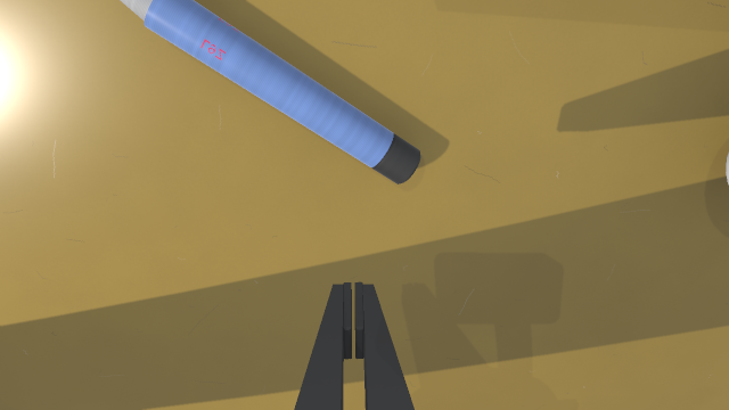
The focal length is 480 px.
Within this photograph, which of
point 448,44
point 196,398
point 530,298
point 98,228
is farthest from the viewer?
point 196,398

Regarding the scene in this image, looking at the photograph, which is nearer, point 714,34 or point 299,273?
point 714,34

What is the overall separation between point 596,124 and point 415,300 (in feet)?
0.32

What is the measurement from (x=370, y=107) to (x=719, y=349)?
20.4 cm

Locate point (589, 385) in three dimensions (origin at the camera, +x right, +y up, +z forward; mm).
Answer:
(111, -89, 235)

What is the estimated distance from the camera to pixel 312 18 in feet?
0.49

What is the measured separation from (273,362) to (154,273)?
0.223 feet

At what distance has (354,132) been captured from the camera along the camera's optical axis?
0.501ft

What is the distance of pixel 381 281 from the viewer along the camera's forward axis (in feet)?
0.66

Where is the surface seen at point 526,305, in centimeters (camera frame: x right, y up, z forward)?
(7.1, -4.4, 20.9)

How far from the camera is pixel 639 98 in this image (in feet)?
0.54

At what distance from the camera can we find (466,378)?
230 millimetres

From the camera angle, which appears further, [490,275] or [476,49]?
[490,275]

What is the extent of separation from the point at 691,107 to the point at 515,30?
0.233 feet

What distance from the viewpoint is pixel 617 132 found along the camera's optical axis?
17.1cm

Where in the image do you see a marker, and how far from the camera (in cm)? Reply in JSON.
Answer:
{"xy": [278, 83], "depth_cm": 14.4}

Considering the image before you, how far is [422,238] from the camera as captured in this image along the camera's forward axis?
0.19 m

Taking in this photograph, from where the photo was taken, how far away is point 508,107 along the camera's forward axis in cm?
16.5
